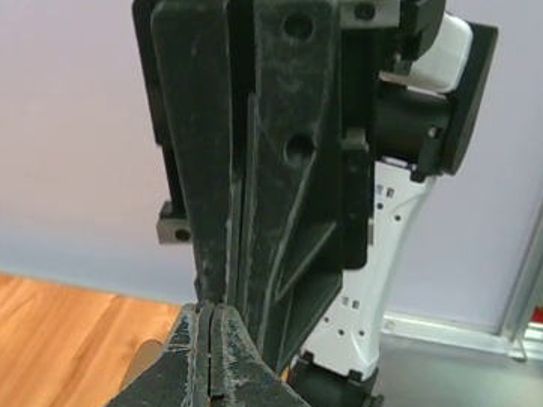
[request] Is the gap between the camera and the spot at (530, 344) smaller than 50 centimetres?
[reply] no
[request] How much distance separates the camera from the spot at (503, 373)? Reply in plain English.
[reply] The spot at (503, 373) appears at a camera distance of 87.0 centimetres.
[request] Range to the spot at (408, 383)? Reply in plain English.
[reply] The camera is separated from the spot at (408, 383) by 82.4 centimetres.
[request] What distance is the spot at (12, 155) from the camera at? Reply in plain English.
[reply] From the viewpoint of this photo, the spot at (12, 155) is 91.4 centimetres away.
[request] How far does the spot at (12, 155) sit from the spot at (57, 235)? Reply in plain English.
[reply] The straight-line distance between the spot at (57, 235) and the spot at (12, 155) is 13.6 centimetres.
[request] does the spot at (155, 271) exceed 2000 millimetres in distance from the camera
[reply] no
